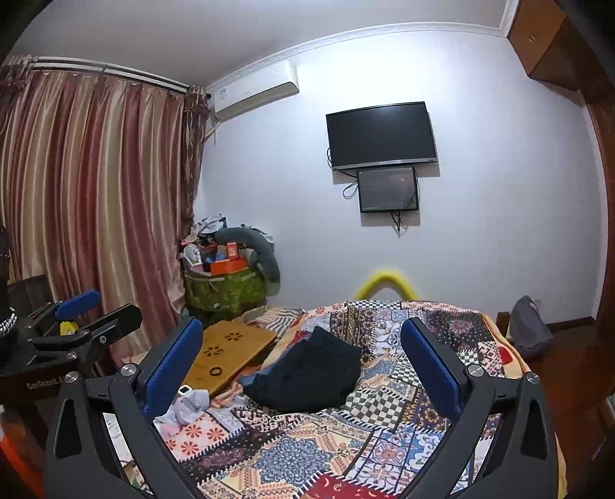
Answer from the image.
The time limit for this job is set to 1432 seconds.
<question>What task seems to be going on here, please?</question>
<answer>The gripper seems to be about to pick up or tidy the dark cloth lying on the bed.</answer>
<question>Please estimate how far the wooden lap tray at pixel 230,349 lies from the spot at pixel 295,182.</question>
<answer>1.35 metres</answer>
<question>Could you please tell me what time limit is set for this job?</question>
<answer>1432 seconds</answer>
<question>Please tell me whether the spot at pixel 295,182 or the wooden lap tray at pixel 230,349 is farther from the camera.</question>
<answer>the spot at pixel 295,182</answer>
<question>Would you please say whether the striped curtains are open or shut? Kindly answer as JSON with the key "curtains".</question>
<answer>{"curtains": "shut"}</answer>
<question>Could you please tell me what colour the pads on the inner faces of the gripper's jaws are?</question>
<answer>The pads on the gripper's jaws are blue.</answer>
